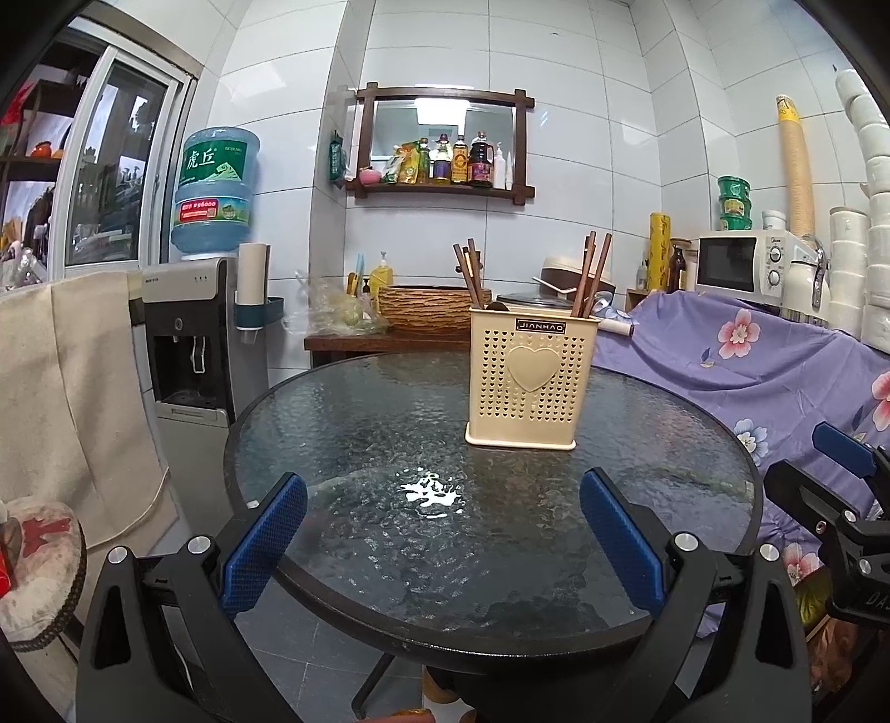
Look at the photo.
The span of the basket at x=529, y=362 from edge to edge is 130 millimetres.
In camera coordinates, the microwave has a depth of 843 millimetres.
